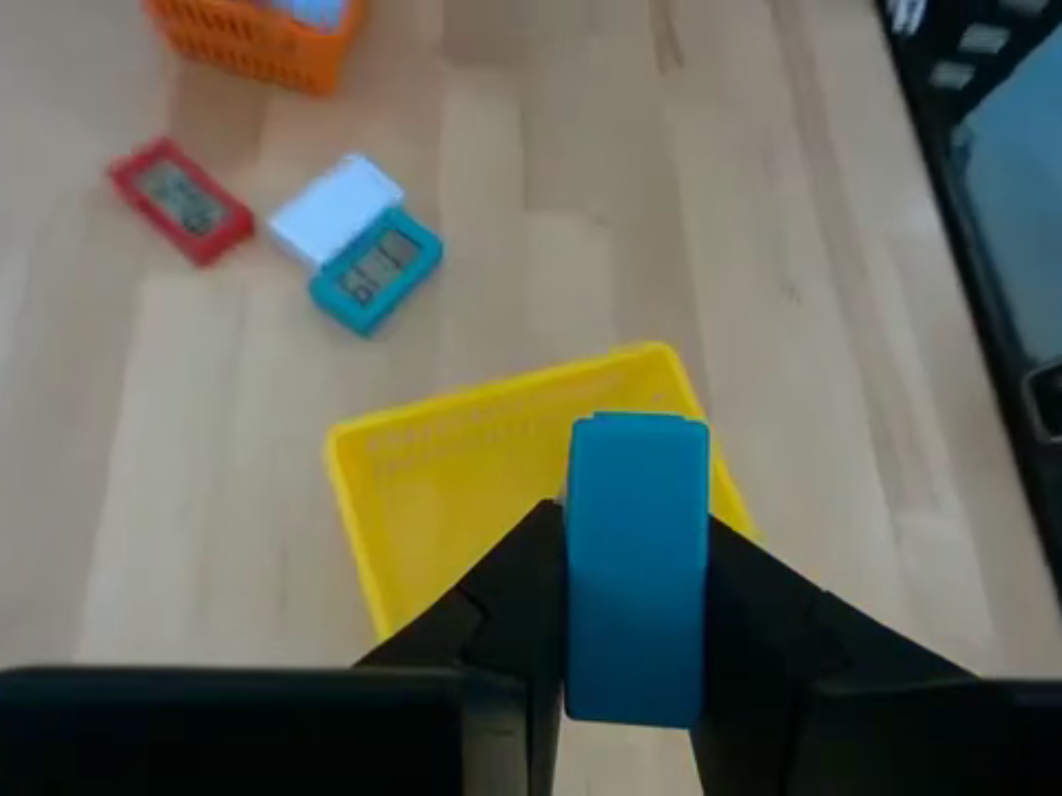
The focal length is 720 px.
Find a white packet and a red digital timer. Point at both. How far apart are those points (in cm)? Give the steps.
White packet: pixel (335, 211), depth ≈ 35.6 cm
Red digital timer: pixel (182, 197), depth ≈ 34.4 cm
Offset in the image plane ≈ 7.1 cm
Depth offset = 35.6 − 34.4 = 1.2 cm
Straight-line distance = √(offset in the image plane² + depth offset²) = √(7.1² + 1.2²) = 7.2 cm
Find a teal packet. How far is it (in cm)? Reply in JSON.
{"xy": [377, 270], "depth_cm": 35.2}
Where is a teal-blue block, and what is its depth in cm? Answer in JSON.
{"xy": [638, 551], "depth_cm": 8.2}
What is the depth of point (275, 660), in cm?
28.8
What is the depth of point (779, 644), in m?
0.063
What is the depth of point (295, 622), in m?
0.295
